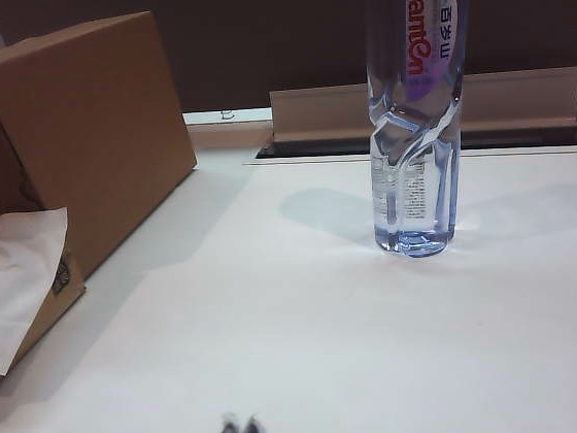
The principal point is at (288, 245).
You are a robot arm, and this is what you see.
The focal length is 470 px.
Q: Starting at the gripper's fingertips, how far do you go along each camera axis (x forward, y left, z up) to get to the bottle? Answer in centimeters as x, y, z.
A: (22.5, -9.4, 9.9)
